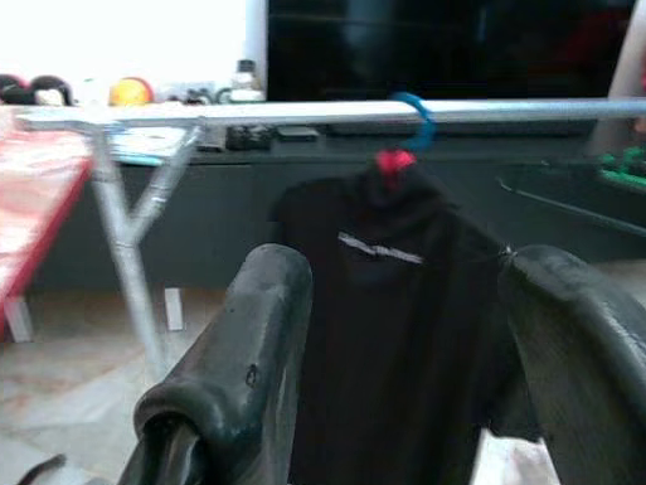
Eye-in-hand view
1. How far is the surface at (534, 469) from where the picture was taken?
From the look of it, the surface at (534, 469) is 111 cm from the camera.
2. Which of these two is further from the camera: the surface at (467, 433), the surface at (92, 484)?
Given the surface at (467, 433) and the surface at (92, 484), the farther one from the lens is the surface at (92, 484).
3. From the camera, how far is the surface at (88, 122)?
Seen from the camera, the surface at (88, 122) lies at a depth of 46 cm.
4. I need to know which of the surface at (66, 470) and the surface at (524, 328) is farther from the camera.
Depth comparison of the surface at (66, 470) and the surface at (524, 328): the farther is the surface at (66, 470).
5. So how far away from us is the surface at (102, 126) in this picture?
From the lens, the surface at (102, 126) is about 46 cm away.
